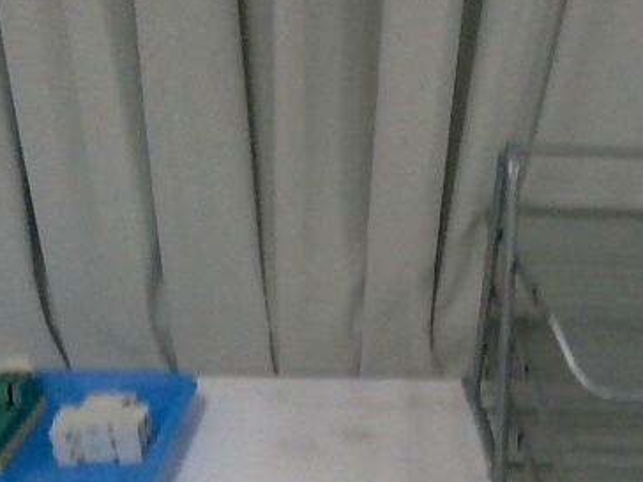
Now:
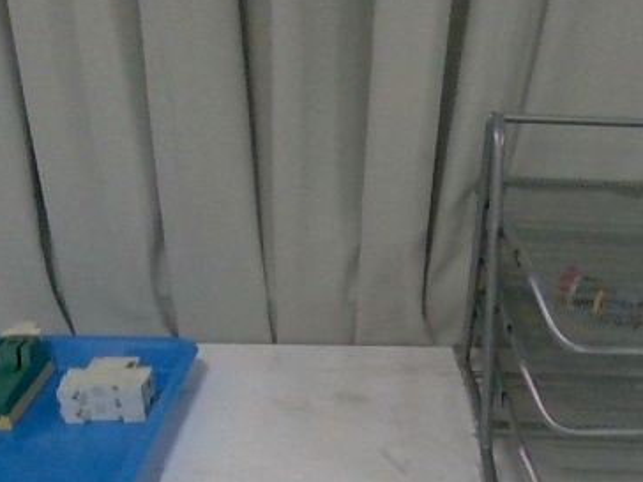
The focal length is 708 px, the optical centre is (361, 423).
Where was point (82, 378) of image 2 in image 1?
[76, 417]
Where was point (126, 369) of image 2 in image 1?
[122, 408]
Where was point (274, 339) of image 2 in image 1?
[276, 373]
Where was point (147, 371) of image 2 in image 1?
[144, 409]
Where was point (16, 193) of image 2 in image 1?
[9, 223]
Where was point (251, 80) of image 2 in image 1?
[253, 108]
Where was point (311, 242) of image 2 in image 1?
[315, 274]
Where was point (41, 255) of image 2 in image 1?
[34, 287]
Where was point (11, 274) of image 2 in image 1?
[3, 307]
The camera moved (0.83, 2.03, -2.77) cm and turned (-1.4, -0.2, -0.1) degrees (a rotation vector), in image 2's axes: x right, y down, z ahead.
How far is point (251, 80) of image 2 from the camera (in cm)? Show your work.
Match in image 1: (253, 108)
Lens distortion: small
Without the rotation = (253, 108) rotated by (1.4, 0.2, 0.1) degrees = (255, 87)
Parallax in y = 87 − 80 = 7 px, too small to triangulate
Depth by eye ≈ 61.0 cm
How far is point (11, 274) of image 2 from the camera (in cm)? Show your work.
Match in image 1: (3, 307)
Lens distortion: small
Without the rotation = (3, 307) rotated by (1.4, 0.2, 0.1) degrees = (5, 289)
Parallax in y = 289 − 274 = 15 px
Pixels from centre = 289 − 423 = -134 px
Depth = (focal length × move down − pixels from centre × move ahead) / parallax = (708 × 2.03 − (-134) × (-2.77)) / 15 = (1437.24 − 371.18) / 15 = 1066.06 / 15 = 71.1 cm
